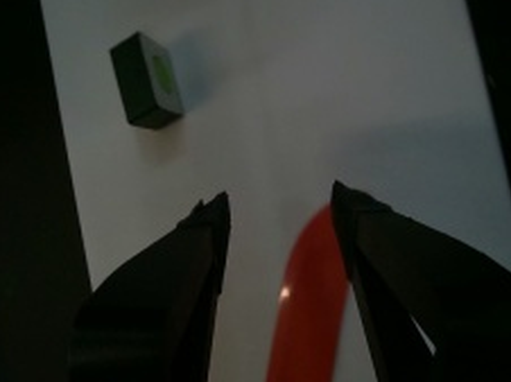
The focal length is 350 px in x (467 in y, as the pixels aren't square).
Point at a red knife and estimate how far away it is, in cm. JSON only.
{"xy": [308, 319], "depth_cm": 22.0}
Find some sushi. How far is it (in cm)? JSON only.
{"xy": [148, 75], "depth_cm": 21.6}
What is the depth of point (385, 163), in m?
0.212
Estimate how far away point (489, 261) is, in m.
0.082
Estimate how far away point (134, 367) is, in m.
0.069
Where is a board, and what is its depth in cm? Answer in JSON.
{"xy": [313, 12], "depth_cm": 22.3}
